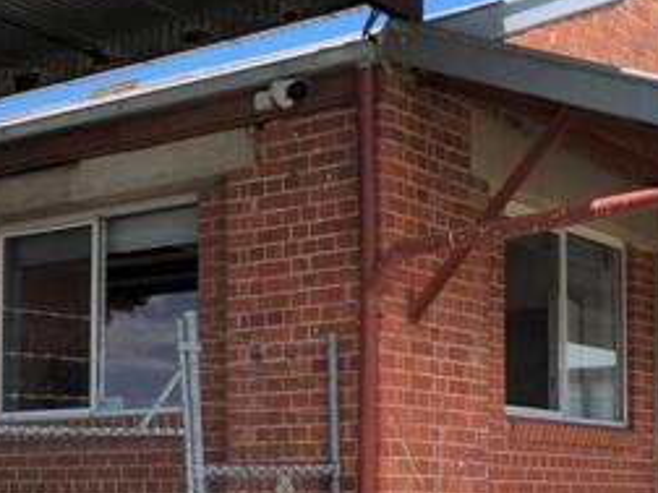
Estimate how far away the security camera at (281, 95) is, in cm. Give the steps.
Endpoints: (253, 98), (309, 92)
Real size ≈ 28.9 cm
Apparent size = √((309 - 253)² + (98 - 92)²) = 56 px
Focal length ≈ 1410 px
Distance = focal length · real size / apparent size = 1410 · 28.9 / 56 = 727.7 cm
